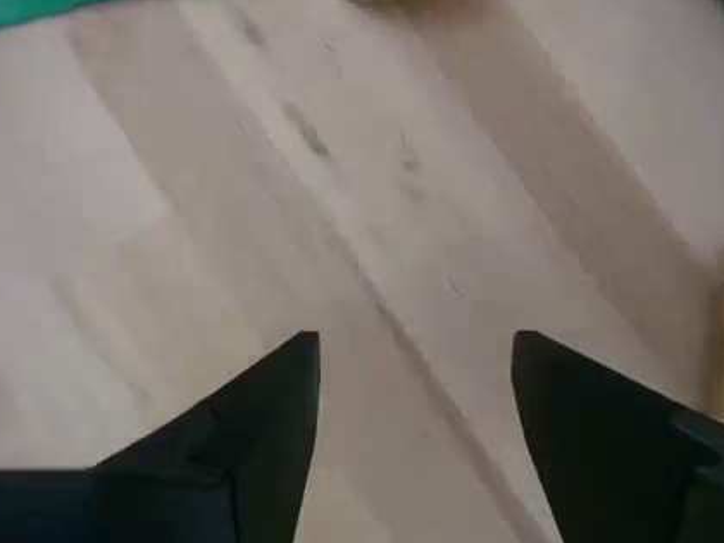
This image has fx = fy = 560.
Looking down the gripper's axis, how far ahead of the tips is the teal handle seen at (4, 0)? about 13.0 centimetres
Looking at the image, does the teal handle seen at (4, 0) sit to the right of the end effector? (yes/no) no
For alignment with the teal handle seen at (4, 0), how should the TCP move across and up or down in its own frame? left by 14.4 centimetres; up by 7.3 centimetres
